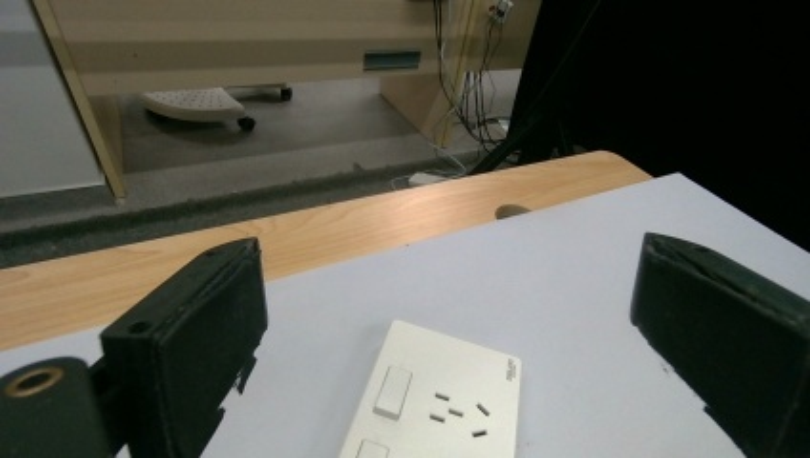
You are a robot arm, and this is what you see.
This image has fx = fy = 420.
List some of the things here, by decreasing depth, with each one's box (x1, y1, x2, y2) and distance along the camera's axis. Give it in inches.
1. wooden desk: [31, 0, 541, 198], 40.9 in
2. wooden desk: [0, 153, 650, 349], 11.5 in
3. white wall socket: [340, 321, 522, 458], 9.1 in

